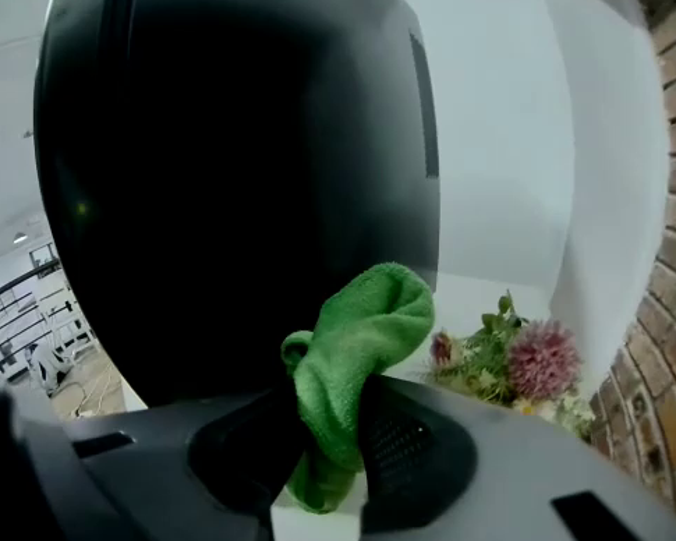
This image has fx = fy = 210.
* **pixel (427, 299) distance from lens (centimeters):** 9.9
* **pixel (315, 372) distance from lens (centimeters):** 8.7
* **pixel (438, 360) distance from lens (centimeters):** 20.3
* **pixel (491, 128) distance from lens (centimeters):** 37.5
